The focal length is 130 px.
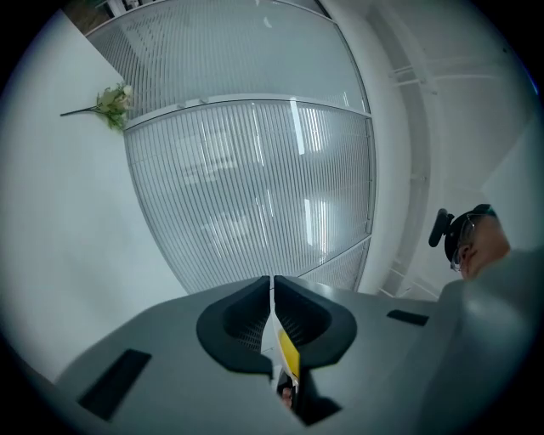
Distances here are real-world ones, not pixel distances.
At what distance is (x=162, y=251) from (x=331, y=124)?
1131 millimetres

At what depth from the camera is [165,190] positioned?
43.8cm

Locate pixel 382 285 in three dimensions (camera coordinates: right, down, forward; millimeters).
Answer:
(2206, 1417, 1914)

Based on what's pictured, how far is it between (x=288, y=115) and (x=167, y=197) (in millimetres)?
671

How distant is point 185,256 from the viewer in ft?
1.767

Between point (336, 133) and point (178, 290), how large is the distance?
4.102 ft

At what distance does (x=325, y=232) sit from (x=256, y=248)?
486 mm

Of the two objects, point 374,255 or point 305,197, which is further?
point 374,255

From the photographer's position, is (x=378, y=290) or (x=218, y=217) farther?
(x=378, y=290)

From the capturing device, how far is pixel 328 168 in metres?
0.706

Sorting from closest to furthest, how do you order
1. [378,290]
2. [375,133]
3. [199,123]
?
1. [199,123]
2. [375,133]
3. [378,290]

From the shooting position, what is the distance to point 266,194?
60.9 cm

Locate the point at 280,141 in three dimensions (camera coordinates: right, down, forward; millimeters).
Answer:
(42, -354, 561)

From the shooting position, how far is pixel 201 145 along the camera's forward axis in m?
0.448

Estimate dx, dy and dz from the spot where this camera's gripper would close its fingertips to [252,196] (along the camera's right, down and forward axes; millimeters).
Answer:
(-102, -141, 477)

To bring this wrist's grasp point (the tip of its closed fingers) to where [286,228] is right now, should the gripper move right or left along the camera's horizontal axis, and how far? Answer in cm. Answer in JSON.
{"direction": "right", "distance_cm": 7.3}

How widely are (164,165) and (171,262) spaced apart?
1.479 feet

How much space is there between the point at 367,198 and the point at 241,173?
1036 millimetres

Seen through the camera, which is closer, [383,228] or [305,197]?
[305,197]

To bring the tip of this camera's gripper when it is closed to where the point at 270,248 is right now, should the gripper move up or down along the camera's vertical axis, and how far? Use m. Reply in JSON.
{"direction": "down", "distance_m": 0.131}

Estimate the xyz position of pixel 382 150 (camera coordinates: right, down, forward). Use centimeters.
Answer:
(97.5, -57.2, 85.0)

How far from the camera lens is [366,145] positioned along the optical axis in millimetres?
793

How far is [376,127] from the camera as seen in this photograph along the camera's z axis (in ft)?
2.483

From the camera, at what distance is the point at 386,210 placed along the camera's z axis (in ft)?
3.571

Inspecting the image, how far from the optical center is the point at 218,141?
468mm

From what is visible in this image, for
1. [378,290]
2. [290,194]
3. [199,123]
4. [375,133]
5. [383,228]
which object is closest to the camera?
[199,123]

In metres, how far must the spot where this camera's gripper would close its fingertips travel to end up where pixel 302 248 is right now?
0.720
